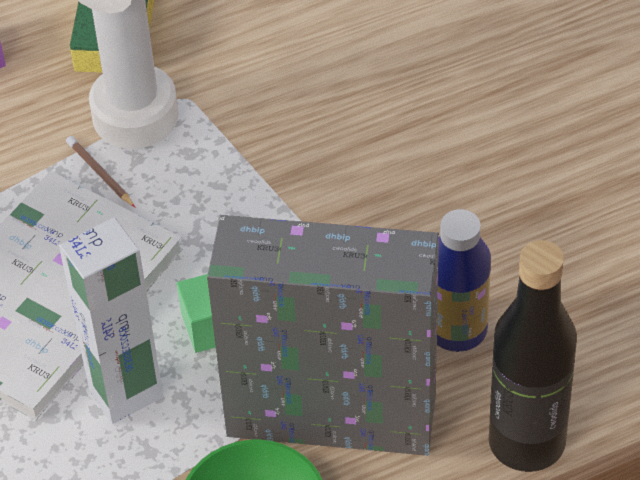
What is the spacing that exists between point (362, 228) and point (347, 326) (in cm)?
7.1

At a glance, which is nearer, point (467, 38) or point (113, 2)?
point (113, 2)

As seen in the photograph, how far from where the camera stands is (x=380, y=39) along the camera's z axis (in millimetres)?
1923

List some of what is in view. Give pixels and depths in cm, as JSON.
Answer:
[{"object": "book", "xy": [42, 288], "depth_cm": 174.0}, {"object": "pencil", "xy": [99, 170], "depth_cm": 182.8}]

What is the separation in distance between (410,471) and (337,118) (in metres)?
0.37

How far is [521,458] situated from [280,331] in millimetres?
223

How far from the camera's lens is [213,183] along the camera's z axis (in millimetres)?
1825

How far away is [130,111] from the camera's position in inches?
72.11

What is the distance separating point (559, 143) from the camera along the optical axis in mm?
1841

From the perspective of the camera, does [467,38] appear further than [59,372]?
Yes

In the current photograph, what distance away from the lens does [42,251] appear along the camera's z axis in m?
1.76

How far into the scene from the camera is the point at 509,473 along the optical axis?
163.9 centimetres

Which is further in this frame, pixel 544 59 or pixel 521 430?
pixel 544 59

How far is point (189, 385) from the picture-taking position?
1.70 metres

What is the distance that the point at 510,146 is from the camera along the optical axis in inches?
72.47

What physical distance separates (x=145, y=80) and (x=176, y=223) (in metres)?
0.12

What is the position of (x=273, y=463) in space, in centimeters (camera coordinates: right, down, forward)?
(-3.6, 17.1, 163.6)

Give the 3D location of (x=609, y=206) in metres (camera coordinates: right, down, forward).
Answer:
(0.243, -0.028, 1.797)
